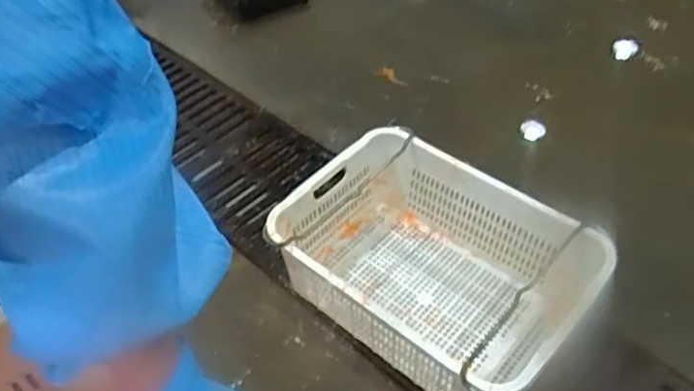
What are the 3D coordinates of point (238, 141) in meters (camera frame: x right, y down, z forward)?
(-0.332, -0.166, 1.830)

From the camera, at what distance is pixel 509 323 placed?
4.348ft

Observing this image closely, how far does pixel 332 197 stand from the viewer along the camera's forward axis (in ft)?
4.638

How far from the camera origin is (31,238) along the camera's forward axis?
302 mm

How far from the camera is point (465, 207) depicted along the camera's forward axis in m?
1.420

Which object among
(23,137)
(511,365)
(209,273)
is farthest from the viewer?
(511,365)

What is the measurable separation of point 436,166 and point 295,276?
41.7cm

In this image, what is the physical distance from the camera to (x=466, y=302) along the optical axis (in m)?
1.375

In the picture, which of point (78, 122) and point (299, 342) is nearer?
point (78, 122)

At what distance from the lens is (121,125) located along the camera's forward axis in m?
0.301

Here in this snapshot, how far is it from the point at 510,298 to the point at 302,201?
0.521 metres

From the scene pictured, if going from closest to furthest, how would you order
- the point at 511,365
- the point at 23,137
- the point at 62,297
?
the point at 23,137 → the point at 62,297 → the point at 511,365

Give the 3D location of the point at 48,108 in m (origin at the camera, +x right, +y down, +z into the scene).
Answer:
(-0.131, -0.038, 0.259)

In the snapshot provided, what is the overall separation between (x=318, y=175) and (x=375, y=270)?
28.4cm

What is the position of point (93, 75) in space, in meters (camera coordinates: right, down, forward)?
(-0.114, -0.054, 0.266)

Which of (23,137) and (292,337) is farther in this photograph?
(292,337)

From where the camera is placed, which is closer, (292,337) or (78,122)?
(78,122)

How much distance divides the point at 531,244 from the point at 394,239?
0.342 meters

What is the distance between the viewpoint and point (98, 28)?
0.268 m

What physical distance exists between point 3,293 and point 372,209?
1.250 metres

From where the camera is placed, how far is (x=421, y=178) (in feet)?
4.785

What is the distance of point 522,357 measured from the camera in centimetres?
125.8

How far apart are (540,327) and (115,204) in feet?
3.806
